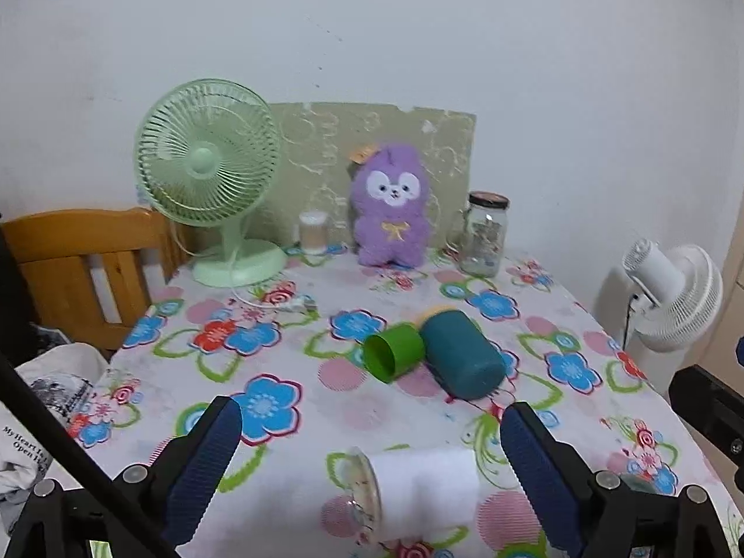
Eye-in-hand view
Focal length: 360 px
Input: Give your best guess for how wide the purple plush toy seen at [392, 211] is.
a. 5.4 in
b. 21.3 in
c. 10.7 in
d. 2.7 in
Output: a
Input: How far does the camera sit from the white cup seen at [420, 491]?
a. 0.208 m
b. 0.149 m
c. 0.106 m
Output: a
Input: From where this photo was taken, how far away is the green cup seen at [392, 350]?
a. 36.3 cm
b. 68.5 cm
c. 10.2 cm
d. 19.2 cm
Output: a
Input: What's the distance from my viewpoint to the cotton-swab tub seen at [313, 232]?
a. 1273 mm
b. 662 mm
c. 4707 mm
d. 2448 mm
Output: b
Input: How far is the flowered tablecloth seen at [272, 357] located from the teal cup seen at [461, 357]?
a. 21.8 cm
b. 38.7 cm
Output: a
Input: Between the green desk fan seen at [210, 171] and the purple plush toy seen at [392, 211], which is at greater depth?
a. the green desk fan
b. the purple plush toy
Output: b
